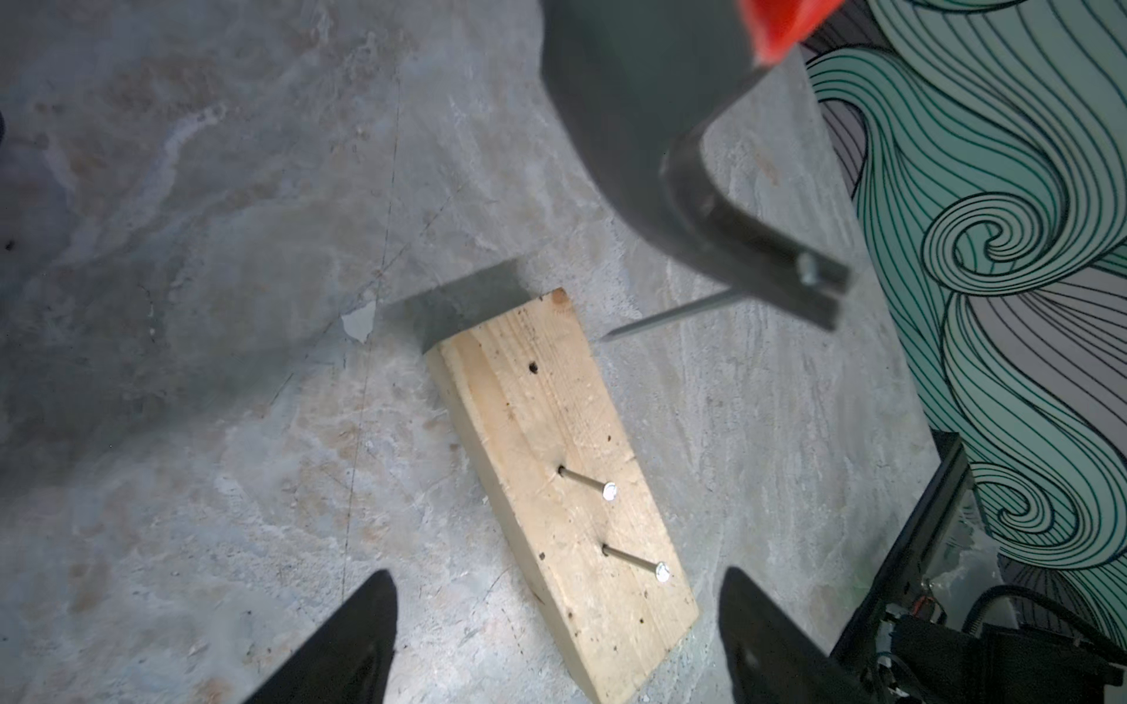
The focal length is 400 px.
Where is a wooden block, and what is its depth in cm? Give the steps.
Position in the image: (514, 372)
Endpoints: (492, 319), (652, 671)
Size in the image = √((652 - 492)² + (671 - 319)²) = 387 px
Actual size ≈ 19.8 cm
Distance from the camera = focal length · actual size / size in the image = 400 · 19.8 / 387 = 20.5 cm
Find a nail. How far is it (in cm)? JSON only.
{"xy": [647, 565], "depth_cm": 18.1}
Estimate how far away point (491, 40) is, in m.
0.263
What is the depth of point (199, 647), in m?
0.162
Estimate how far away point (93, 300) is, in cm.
16.1
